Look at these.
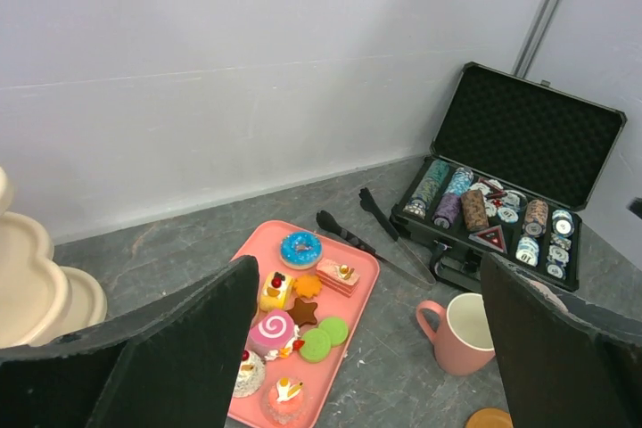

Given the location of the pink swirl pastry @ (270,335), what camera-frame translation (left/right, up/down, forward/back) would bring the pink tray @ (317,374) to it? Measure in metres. 0.060 m left, then 0.054 m up, then 0.006 m back
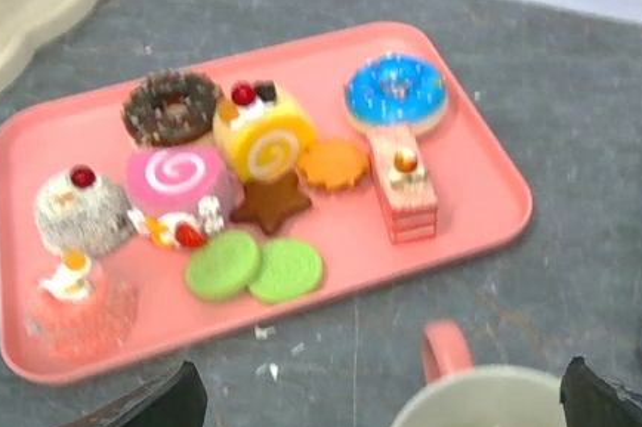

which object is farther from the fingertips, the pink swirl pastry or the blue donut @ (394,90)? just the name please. the blue donut
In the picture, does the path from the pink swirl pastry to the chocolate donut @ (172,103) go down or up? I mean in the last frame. up
